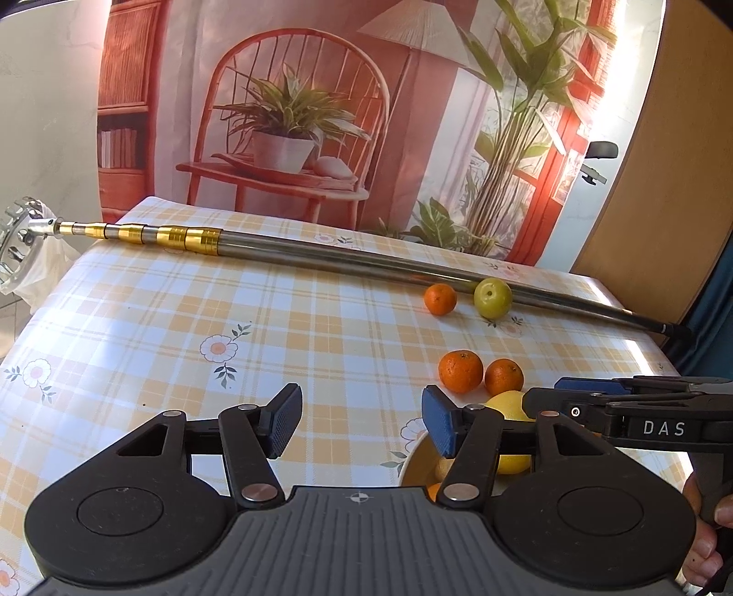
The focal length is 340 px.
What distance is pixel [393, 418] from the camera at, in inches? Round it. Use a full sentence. The z-distance from the camera to pixel [393, 418] is 10 inches.
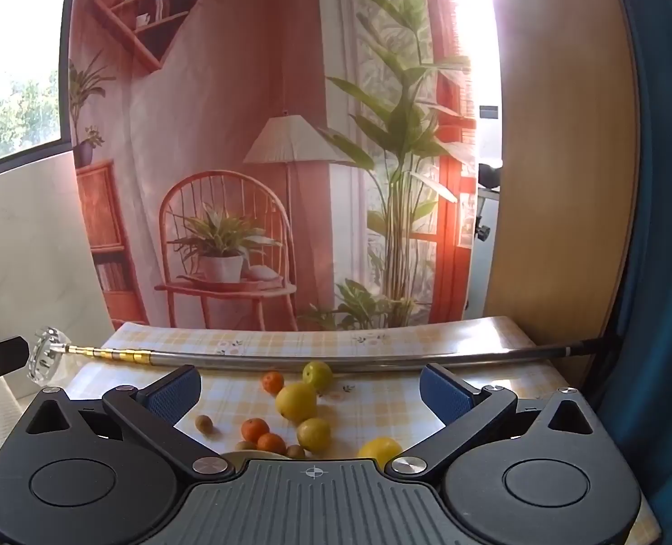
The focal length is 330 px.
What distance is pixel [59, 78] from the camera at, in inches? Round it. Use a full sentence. The z-distance from the camera to pixel [59, 78] is 36 inches.
